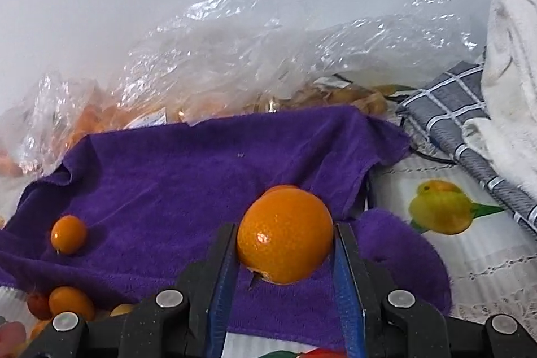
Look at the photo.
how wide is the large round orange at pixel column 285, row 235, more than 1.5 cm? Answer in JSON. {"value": true}
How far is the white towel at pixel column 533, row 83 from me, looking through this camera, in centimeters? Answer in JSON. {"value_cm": 21.9}
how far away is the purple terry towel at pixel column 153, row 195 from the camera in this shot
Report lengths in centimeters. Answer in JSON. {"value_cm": 31.5}
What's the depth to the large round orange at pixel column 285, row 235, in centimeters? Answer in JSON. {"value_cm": 10.2}
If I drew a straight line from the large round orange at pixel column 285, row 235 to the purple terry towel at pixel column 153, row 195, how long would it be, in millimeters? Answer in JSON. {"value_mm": 249}
